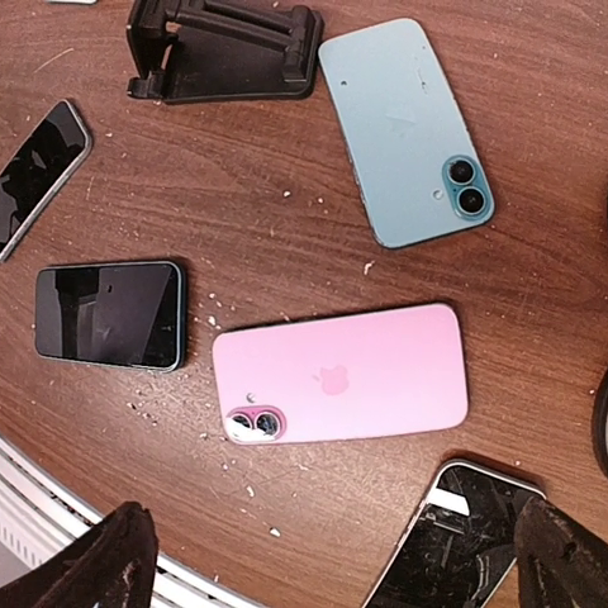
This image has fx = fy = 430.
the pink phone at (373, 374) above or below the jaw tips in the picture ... above
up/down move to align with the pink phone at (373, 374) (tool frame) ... 5 cm down
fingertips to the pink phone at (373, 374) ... 15 cm
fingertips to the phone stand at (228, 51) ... 29 cm
